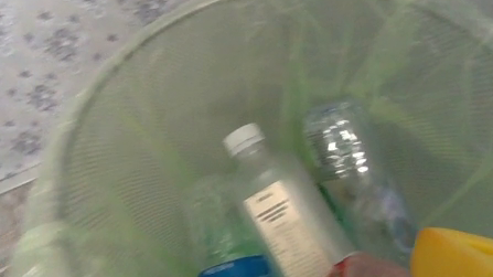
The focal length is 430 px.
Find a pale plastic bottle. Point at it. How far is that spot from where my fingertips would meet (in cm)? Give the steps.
Where the fingertips would meet: at (200, 253), depth ≈ 9.3 cm
Pale plastic bottle: at (302, 237), depth ≈ 31.0 cm
Ahead = object depth − fingertip depth = 31.0 − 9.3 = 21.7 cm
Right of the fingertips ≈ 7.6 cm
Down from the fingertips ≈ 7.1 cm
Distance = √(ahead² + right² + down²) = √(21.7² + 7.6² + 7.1²) = 24.1 cm
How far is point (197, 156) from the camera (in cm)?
39.1
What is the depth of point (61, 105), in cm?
58.3
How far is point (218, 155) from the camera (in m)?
0.404
